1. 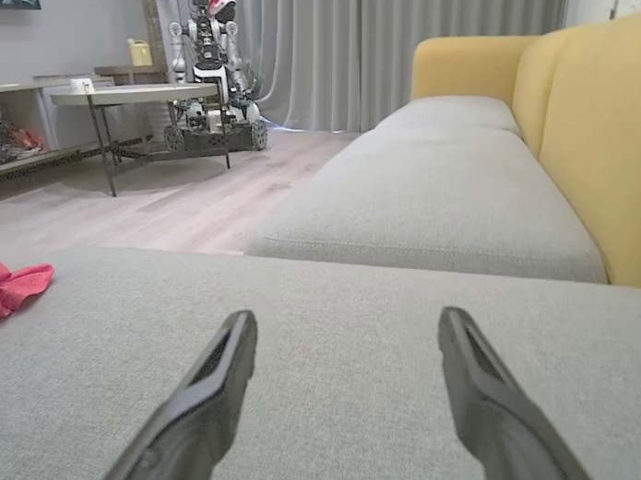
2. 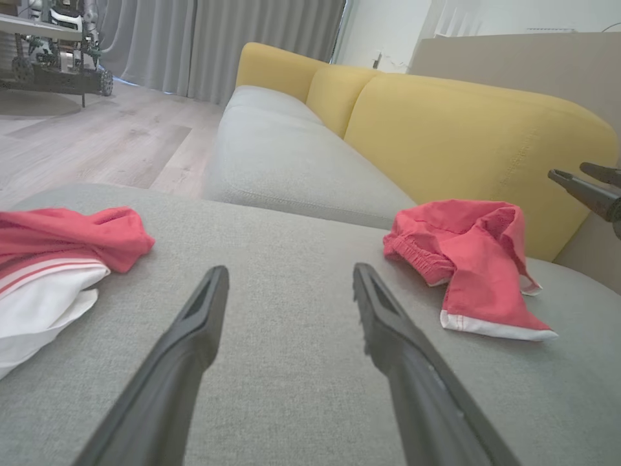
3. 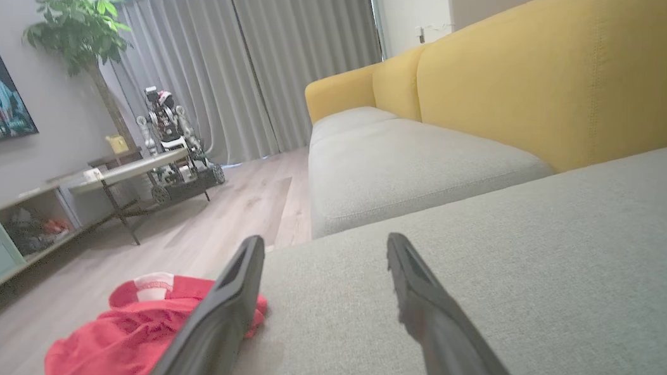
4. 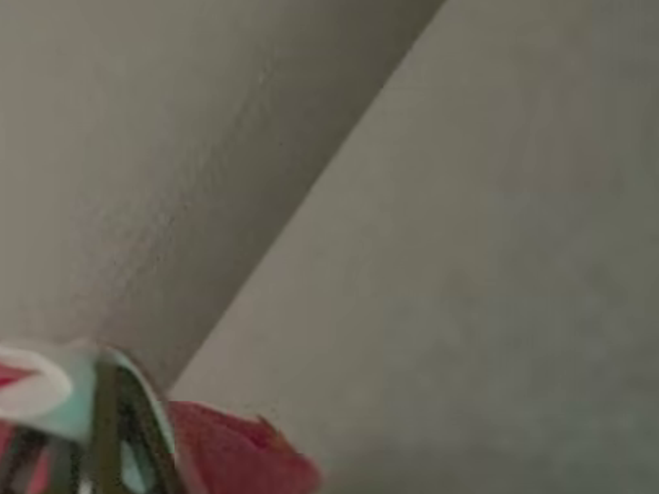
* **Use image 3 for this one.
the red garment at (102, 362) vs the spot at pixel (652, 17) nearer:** the red garment at (102, 362)
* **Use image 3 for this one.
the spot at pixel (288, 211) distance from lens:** 174 centimetres
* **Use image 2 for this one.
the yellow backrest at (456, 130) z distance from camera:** 86 centimetres
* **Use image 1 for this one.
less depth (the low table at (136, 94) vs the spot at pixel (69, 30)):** the low table at (136, 94)
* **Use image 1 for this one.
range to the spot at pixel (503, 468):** 7 centimetres
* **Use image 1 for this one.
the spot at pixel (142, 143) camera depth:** 304 centimetres
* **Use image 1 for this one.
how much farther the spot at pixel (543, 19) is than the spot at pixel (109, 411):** 278 centimetres
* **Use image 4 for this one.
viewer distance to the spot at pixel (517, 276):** 22 centimetres
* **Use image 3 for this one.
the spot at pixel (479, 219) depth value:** 43 centimetres
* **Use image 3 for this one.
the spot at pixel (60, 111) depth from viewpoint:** 239 centimetres
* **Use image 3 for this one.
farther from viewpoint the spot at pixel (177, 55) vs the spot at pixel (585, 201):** the spot at pixel (177, 55)
